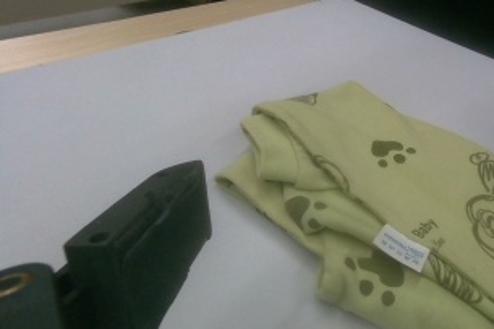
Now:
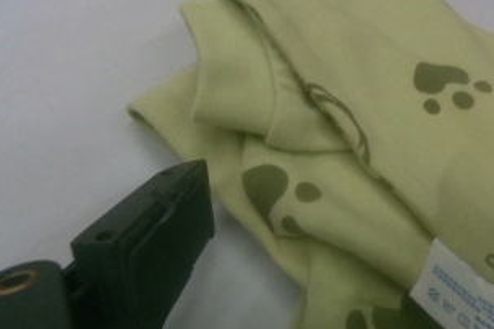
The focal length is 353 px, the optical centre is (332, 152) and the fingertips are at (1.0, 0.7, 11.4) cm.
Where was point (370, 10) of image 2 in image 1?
[343, 113]
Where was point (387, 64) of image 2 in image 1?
[356, 142]
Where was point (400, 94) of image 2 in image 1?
[365, 158]
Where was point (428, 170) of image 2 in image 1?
[382, 194]
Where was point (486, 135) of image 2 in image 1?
[414, 176]
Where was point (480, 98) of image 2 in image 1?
[409, 156]
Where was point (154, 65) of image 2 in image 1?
[222, 153]
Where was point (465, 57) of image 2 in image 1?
[401, 135]
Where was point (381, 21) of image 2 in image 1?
[351, 119]
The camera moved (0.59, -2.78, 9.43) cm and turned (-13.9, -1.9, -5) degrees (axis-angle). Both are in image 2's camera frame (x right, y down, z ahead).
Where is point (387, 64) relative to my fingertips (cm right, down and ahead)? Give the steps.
Same point in image 1: (356, 142)
Lens distortion: small, but there's too little parallax to triangulate reliably
Depth ≈ 13.0 cm
Right of the camera = (x − centre x) × depth / focal length = (387 − 332) × 13.0 / 353 = 2.0 cm
Down from the camera = (y − centre y) × depth / focal length = (64 − 152) × 13.0 / 353 = -3.2 cm
From the fingertips = (right, down, depth) − fingertips = (2.0, -3.2, 13.0) − (1.0, 0.7, 11.4) = (1.0, -3.9, 1.6) cm
If I closed now, would that point be between the fingertips? no
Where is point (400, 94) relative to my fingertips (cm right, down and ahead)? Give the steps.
Same point in image 1: (365, 158)
Lens distortion: small
Without the rotation = (365, 158) rotated by (13.9, 1.9, 5) degrees = (381, 74)
Shift in y = 74 − 94 = -20 px
Pixels from centre = 74 − 152 = -78 px
Depth = (focal length × move down − pixels from centre × move ahead) / shift = (353 × (-2.78) − (-78) × 9.43) / (-20) = (-981.34 − (-735.54)) / (-20) = -245.8 / (-20) = 12.3 cm
Right of the camera = (x − centre x) × depth / focal length = (400 − 332) × 12.3 / 353 = 2.4 cm
Down from the camera = (y − centre y) × depth / focal length = (94 − 152) × 12.3 / 353 = -2.0 cm
From the fingertips = (right, down, depth) − fingertips = (2.4, -2.0, 12.3) − (1.0, 0.7, 11.4) = (1.4, -2.7, 0.9) cm
If I closed now, would that point be between the fingertips? no
